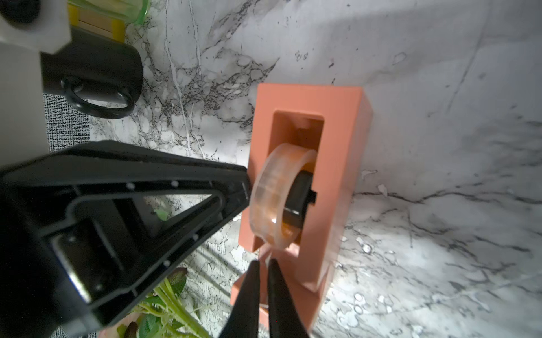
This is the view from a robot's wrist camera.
The depth of the spot at pixel (171, 181) is 8.6 centimeters.
Of the pair the spot at pixel (436, 57) and the spot at pixel (343, 324), the one farther out is the spot at pixel (343, 324).
The camera is separated from the spot at pixel (70, 227) by 7.3 centimeters.
Seen from the camera, of the spot at pixel (119, 54) and the spot at pixel (333, 183) the further one is the spot at pixel (119, 54).
The camera's distance to the spot at pixel (409, 56) comes out to 10.2 centimeters.
The spot at pixel (343, 324) and the spot at pixel (333, 183) are 11.7 centimeters apart.
